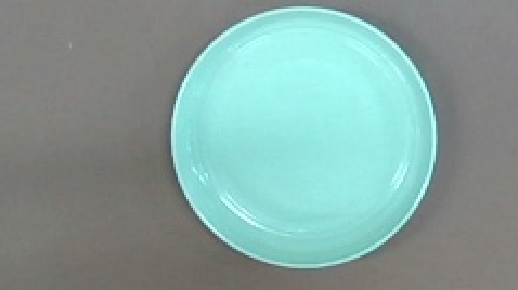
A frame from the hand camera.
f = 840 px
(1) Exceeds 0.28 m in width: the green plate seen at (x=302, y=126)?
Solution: No.
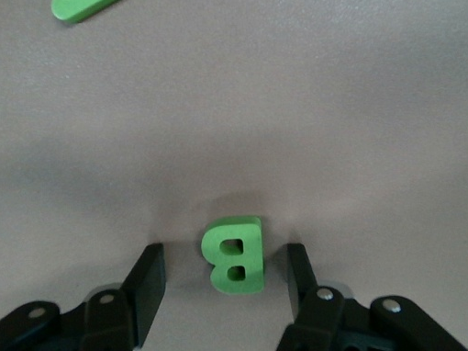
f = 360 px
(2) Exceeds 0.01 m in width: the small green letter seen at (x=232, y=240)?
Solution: Yes.
